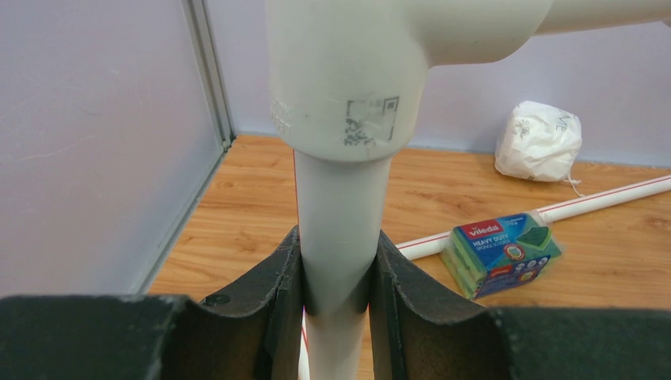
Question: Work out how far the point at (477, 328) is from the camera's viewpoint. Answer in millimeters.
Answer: 41 millimeters

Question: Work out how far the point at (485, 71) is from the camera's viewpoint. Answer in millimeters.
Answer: 589 millimeters

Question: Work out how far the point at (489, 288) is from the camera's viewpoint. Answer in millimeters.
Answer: 422 millimeters

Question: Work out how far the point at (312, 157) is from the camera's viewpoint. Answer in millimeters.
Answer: 73 millimeters

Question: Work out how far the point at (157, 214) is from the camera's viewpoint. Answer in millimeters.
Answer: 522 millimeters

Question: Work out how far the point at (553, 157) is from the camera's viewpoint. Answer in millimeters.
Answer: 537 millimeters

